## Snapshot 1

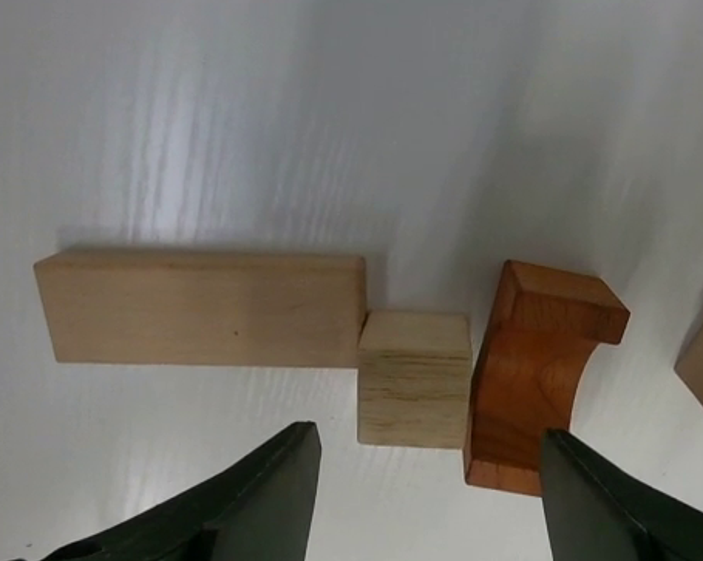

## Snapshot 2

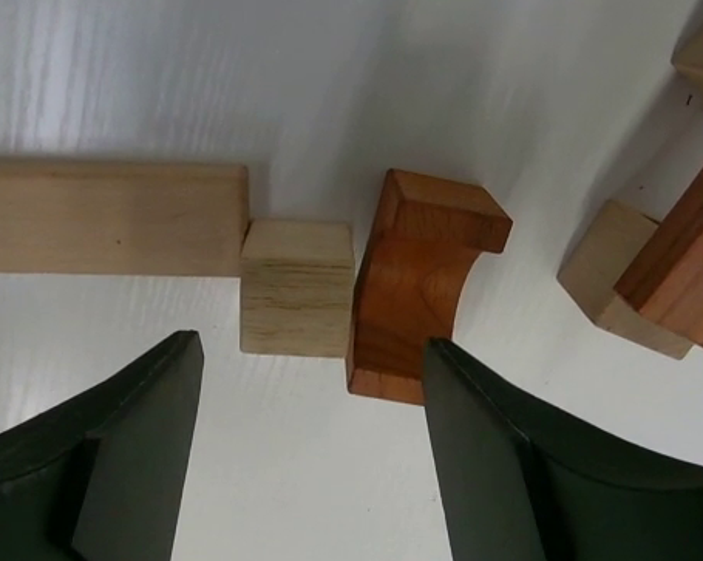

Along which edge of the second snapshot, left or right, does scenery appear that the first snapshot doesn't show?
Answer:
Right
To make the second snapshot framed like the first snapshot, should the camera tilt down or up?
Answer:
Up
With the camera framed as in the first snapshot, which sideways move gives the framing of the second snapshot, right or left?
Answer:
Right
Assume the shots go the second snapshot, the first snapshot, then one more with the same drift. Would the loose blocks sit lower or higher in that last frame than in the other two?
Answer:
Lower
